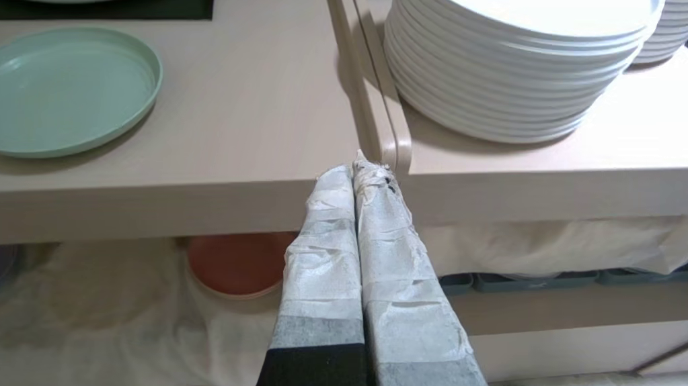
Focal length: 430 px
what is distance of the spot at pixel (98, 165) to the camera It's roughly 363 mm from the lens.
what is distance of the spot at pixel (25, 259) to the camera It's roughly 739 mm from the lens.
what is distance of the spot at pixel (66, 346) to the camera It's roughly 671 mm from the lens.
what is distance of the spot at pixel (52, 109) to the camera It's roughly 394 mm from the lens.
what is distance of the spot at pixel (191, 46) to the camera It's roughly 475 mm from the lens.
